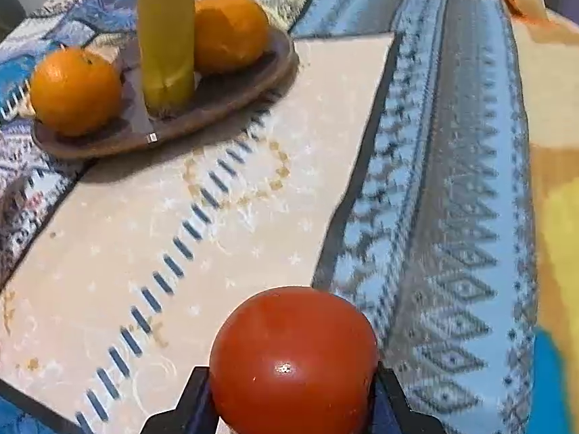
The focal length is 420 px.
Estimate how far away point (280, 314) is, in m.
0.109
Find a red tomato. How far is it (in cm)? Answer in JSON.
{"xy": [292, 366], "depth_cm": 10.0}
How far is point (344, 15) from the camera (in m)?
0.299
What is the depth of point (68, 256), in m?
0.195
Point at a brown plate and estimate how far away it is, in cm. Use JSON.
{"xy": [213, 88], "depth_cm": 25.3}
